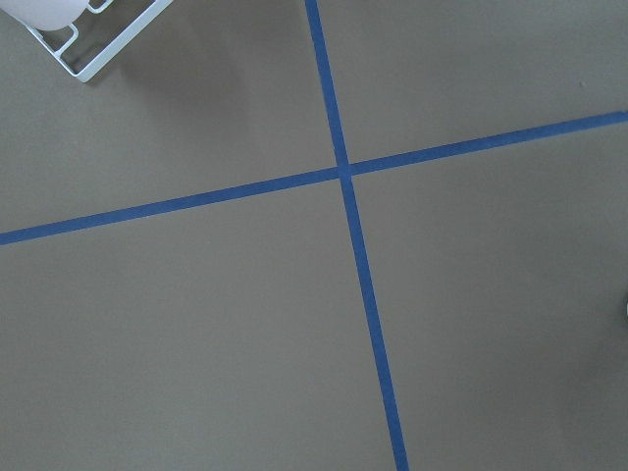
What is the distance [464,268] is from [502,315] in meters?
0.049

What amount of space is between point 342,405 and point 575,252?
22.7 cm

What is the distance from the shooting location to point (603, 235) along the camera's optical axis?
37.0cm

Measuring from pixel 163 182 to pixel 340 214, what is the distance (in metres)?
0.152

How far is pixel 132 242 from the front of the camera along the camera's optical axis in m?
0.385

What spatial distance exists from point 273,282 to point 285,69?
179 mm

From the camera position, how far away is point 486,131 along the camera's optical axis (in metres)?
0.376

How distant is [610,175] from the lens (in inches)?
14.59

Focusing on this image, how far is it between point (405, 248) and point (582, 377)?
175 millimetres

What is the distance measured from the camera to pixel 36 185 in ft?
1.280

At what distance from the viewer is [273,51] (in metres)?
0.385

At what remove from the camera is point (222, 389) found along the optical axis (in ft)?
1.243

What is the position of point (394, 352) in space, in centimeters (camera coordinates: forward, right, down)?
(37.4, 6.6, 9.4)

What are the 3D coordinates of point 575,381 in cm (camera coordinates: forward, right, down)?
(36.7, 21.1, 11.6)

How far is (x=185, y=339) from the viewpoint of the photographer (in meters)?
0.381

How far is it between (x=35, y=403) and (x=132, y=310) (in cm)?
11.5

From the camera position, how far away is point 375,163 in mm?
379

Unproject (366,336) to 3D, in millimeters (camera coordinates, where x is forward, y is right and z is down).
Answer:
(375, 43, 81)
